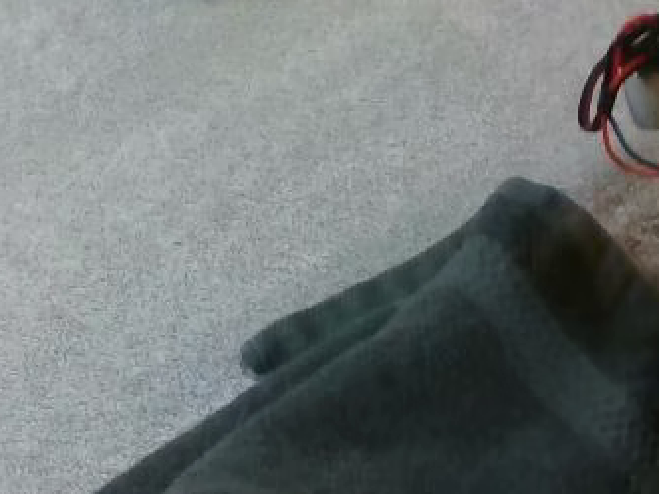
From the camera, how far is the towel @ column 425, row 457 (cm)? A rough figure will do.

~43 cm.

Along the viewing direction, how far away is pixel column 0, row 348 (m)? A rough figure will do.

~0.48 m.

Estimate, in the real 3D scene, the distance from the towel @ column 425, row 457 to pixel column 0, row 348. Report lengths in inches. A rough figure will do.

~7 in.

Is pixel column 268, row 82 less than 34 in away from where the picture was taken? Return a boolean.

True

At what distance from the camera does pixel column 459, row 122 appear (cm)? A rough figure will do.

~57 cm.

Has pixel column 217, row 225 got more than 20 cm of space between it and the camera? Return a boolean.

True

